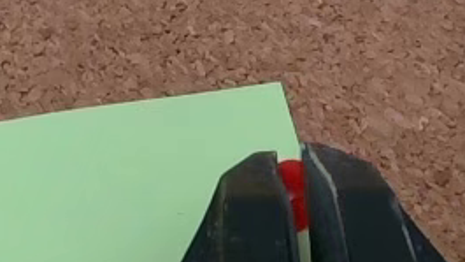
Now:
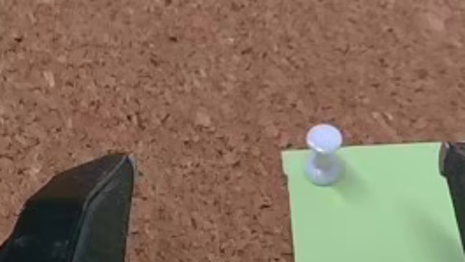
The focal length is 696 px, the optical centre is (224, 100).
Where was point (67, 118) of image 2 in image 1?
out of view
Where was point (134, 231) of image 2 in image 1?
out of view
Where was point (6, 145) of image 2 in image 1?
out of view
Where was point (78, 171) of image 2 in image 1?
on the gripper
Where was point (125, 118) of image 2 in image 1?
out of view
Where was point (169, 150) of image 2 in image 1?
out of view
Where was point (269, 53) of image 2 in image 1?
out of view
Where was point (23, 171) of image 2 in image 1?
out of view
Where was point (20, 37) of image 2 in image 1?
out of view
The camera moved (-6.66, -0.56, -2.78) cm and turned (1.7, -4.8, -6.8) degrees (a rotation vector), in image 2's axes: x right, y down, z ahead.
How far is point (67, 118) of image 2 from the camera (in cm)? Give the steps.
Same point in image 1: out of view, so can't triangulate
Estimated depth ~ 14.8 cm
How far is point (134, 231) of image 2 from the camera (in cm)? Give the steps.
Same point in image 1: out of view, so can't triangulate
Estimated depth ~ 13.5 cm
